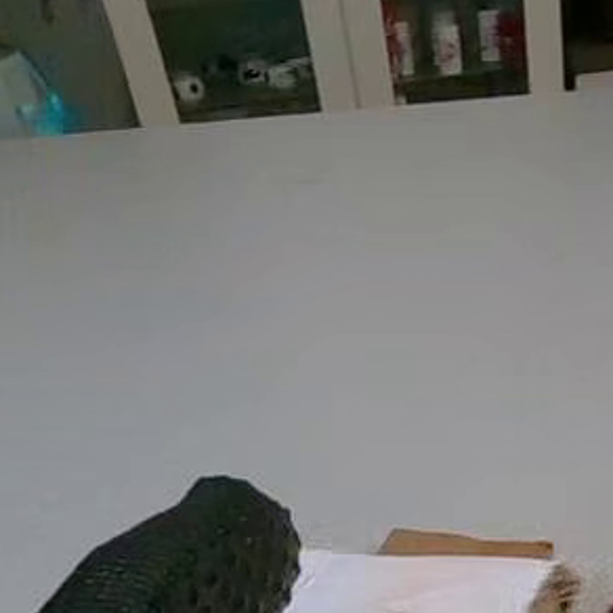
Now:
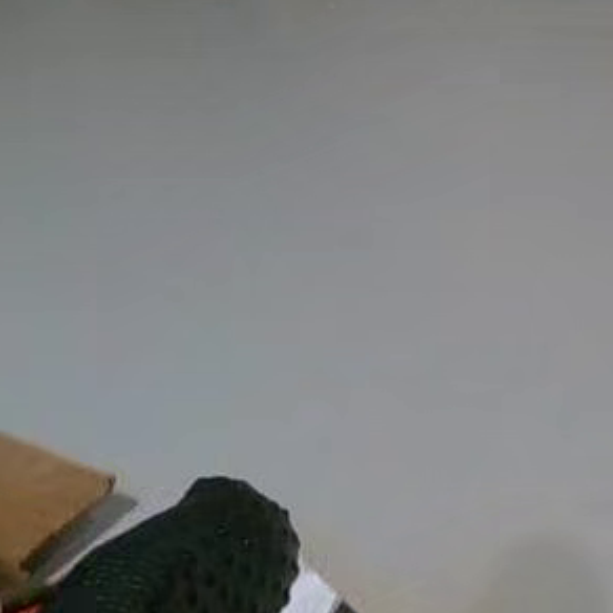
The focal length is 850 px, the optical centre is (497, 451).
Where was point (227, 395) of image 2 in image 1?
[489, 468]
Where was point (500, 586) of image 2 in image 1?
out of view
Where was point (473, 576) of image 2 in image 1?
out of view
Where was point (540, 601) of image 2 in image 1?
out of view
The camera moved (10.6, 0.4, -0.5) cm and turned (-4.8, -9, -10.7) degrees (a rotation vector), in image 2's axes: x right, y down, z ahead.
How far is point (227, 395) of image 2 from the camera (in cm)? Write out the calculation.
Match in image 1: (489, 468)
Lens distortion: small
With the camera's turn undone = (489, 468) rotated by (4.8, 9, 10.7) degrees = (626, 408)
Disparity in x = 626 - 227 = 399 px
Pixels from centre = 626 - 497 = 129 px
Depth = (focal length * move right - pixels from centre * move ahead) / disparity = (850 * 10.6 - 129 * (-0.5)) / 399 = (9010 - (-64.5)) / 399 = 9074.5 / 399 = 22.7 cm
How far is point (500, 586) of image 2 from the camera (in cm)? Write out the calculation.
Match in image 1: out of view, so can't triangulate
Depth: about 16.6 cm
